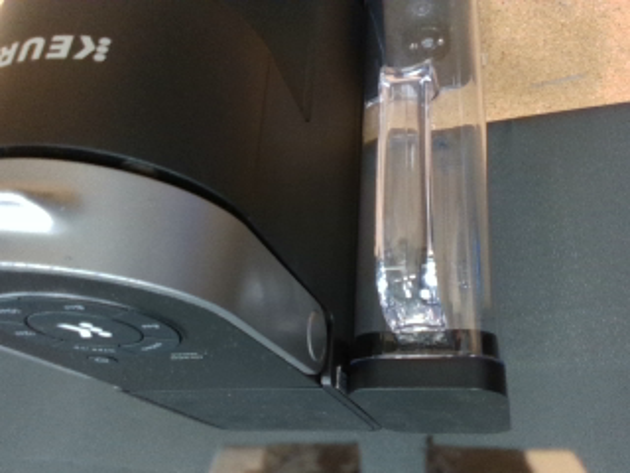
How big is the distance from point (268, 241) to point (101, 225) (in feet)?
0.228

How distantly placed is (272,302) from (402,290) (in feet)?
0.244

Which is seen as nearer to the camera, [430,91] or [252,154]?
[252,154]

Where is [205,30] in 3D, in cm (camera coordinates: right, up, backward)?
(-4.3, 7.4, -21.8)

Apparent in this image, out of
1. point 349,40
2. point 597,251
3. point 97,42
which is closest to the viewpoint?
point 97,42

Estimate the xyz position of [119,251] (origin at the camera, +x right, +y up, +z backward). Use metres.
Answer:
(-0.059, -0.005, -0.172)

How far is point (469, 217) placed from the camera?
1.025ft

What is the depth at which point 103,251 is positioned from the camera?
170mm

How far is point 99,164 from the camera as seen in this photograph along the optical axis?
0.182 meters

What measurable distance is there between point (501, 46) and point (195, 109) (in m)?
0.368

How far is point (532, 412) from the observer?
0.462 m

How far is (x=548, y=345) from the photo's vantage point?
48.1cm

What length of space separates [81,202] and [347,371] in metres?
0.171

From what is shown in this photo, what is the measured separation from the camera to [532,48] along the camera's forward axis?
0.499 metres

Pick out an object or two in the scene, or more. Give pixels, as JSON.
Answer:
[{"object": "clear water tank", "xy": [424, 198]}]

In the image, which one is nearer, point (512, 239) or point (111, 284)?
point (111, 284)

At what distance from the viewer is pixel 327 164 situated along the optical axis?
30.7 cm

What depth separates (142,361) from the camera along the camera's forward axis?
0.837ft
